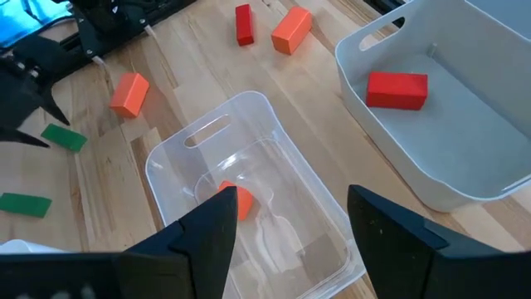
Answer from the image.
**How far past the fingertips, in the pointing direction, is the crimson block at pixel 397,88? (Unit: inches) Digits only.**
7.9

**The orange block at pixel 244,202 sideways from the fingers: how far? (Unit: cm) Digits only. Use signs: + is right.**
-3.9

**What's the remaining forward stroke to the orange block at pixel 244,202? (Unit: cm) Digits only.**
15.6

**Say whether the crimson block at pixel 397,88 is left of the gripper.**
no

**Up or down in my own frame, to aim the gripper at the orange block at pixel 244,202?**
down

